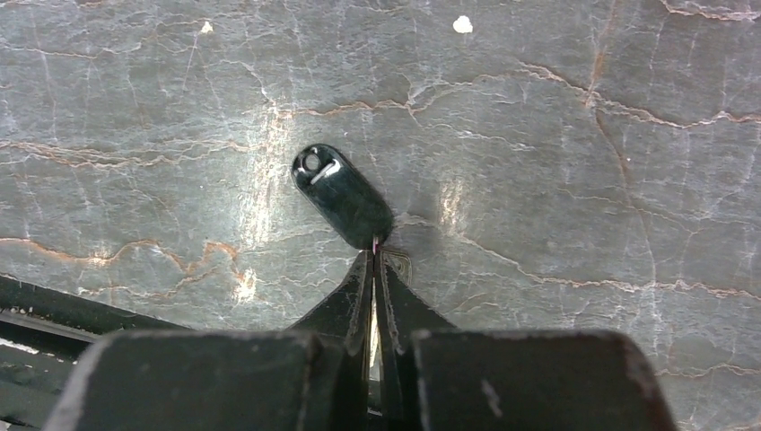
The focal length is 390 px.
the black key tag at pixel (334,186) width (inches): 0.9
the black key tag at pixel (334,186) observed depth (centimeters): 15.1
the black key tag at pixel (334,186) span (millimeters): 48
